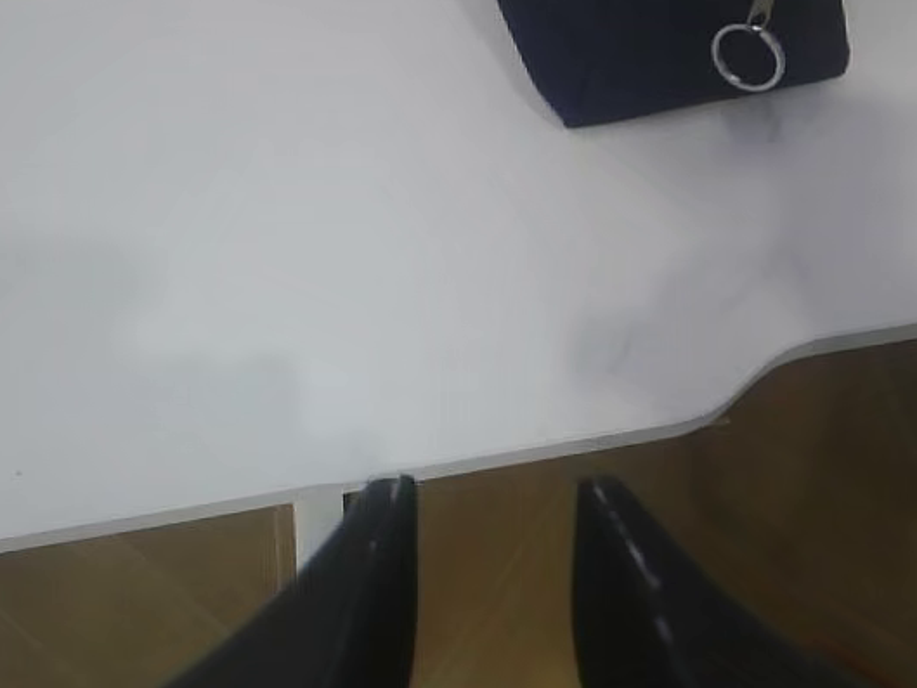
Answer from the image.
Depth aside, aligning with the bag near (616, 14) needs a move of 5.0 cm to the right and 6.6 cm up.
Depth-wise, along the approach, the bag near (616, 14) lies in front of the fingers by 26.7 cm.
